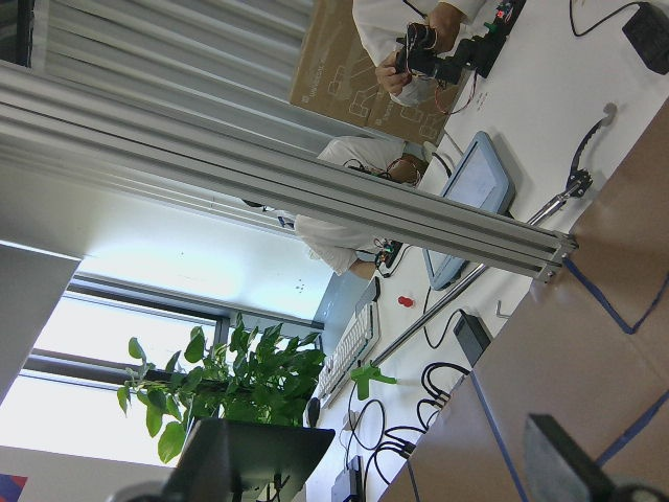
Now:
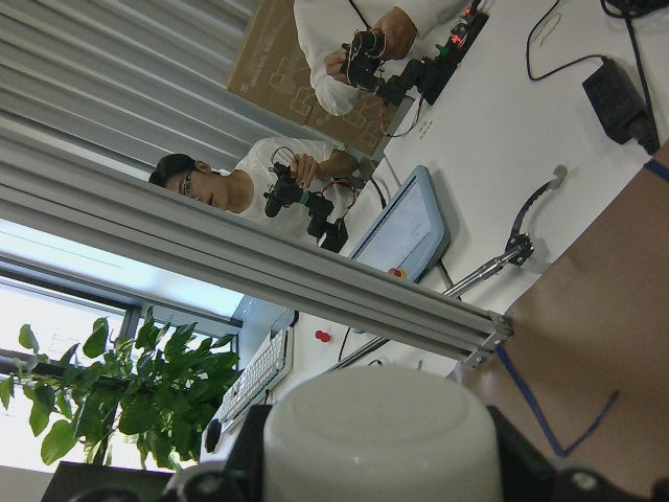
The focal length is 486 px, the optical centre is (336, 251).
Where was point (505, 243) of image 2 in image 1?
[565, 181]
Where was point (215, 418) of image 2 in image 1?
[314, 397]
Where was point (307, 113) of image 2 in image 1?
[366, 115]
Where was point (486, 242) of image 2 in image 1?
[548, 185]
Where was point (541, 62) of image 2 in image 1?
[584, 19]
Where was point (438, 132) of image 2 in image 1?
[495, 100]
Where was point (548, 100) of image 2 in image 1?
[593, 50]
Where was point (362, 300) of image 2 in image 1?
[442, 224]
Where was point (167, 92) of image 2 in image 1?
[236, 114]
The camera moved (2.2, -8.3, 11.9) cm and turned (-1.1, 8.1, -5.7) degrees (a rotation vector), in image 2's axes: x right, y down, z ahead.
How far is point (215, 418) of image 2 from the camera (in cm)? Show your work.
In image 1: (314, 397)
Lens distortion: small
Without the rotation = (314, 397) rotated by (1.1, -8.1, 5.7) degrees = (230, 383)
Shift in y = 383 - 418 = -35 px
Pixels from centre = 383 - 251 = 132 px
Depth = (focal length * move down - pixels from centre * move ahead) / shift = (486 * (-8.3) - 132 * 11.9) / (-35) = (-4033.8 - 1570.8) / (-35) = -5604.6 / (-35) = 160.1 cm
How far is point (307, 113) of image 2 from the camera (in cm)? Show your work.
In image 1: (366, 115)
Lens distortion: small
Without the rotation = (366, 115) rotated by (1.1, -8.1, 5.7) degrees = (311, 105)
Shift in y = 105 - 113 = -8 px, too small to triangulate
Depth ≈ 285.2 cm
